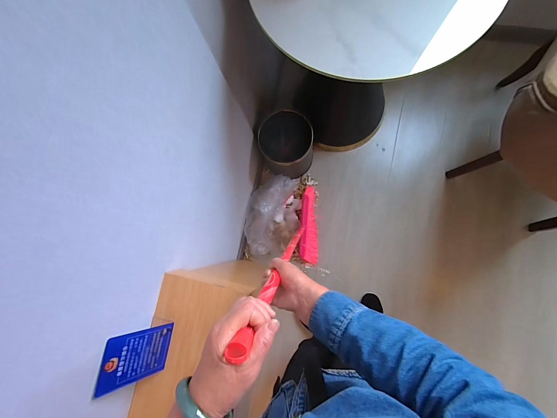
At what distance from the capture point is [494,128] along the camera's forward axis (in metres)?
1.001

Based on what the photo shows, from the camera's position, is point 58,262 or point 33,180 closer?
point 33,180

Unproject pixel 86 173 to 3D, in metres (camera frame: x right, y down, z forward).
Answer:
(-0.250, -0.046, 0.353)

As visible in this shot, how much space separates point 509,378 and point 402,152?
3.055 feet

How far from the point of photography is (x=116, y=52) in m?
0.356

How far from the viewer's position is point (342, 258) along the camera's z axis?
1190mm

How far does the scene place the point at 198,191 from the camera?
0.696 meters

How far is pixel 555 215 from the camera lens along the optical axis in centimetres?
85.1

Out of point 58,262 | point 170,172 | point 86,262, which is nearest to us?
point 58,262

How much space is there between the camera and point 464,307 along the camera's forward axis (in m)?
1.068

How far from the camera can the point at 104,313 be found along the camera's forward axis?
447 mm

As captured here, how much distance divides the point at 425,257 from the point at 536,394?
0.581 metres

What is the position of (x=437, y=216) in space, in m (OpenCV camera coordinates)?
(0.651, 0.032, 1.111)

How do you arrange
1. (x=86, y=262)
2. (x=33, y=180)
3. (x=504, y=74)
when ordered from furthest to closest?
1. (x=504, y=74)
2. (x=86, y=262)
3. (x=33, y=180)

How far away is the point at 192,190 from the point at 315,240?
67.3cm

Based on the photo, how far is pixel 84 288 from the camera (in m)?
0.396

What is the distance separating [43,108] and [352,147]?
3.476ft

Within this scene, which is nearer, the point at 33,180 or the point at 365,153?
the point at 33,180

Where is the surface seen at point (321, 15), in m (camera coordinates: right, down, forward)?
(0.090, -0.401, 0.561)

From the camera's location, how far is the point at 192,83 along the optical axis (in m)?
0.540

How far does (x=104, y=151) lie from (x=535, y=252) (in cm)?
134.1

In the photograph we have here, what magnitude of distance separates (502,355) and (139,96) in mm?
1406

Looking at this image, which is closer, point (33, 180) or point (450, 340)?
point (33, 180)
